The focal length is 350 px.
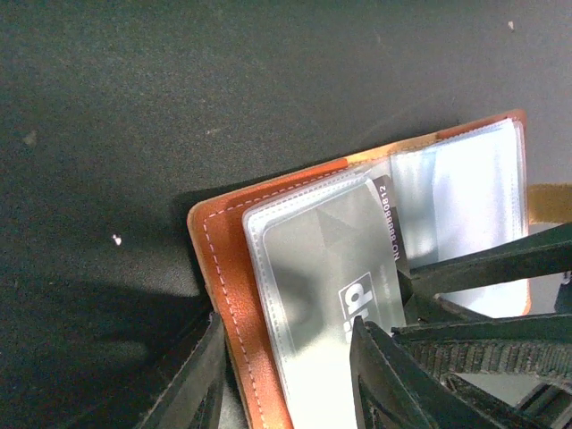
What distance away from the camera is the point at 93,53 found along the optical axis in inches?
3.00

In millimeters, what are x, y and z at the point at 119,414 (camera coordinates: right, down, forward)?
(-25, 29, 51)

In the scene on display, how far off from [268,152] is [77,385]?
0.248ft

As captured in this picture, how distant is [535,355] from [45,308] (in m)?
0.109

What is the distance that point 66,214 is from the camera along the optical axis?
2.98 inches

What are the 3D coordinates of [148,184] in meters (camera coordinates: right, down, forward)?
(-0.033, -0.008, 0.085)

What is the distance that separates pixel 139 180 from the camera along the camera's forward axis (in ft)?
0.275

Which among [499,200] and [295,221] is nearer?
[295,221]

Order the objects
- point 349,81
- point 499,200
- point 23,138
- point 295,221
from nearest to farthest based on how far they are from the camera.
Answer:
point 23,138 → point 295,221 → point 349,81 → point 499,200

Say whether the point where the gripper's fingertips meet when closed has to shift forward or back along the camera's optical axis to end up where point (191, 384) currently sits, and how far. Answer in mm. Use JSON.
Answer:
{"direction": "back", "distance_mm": 31}

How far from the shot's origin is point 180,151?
8.9cm

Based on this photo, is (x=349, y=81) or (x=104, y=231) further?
(x=349, y=81)

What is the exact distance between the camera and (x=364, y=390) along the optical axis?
8.2 centimetres

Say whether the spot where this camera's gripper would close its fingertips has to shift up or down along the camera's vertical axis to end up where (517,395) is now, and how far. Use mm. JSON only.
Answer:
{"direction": "down", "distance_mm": 84}

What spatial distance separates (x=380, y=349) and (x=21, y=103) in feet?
0.291

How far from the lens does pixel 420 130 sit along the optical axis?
0.467ft

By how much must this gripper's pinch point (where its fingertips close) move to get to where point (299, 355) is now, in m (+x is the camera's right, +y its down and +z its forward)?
(0.003, 0.007, 0.005)

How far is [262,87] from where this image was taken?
0.328ft

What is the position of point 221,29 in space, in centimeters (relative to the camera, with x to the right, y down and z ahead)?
(-1.7, -5.0, 9.2)

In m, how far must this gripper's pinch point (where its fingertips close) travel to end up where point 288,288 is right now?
0.014

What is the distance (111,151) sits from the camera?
0.080 metres

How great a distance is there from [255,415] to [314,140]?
83 millimetres

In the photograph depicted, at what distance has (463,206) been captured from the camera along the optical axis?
13.8 cm

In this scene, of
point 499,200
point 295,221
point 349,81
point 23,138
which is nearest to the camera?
point 23,138

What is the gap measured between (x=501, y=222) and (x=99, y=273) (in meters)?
0.155

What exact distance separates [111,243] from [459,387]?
0.098 metres
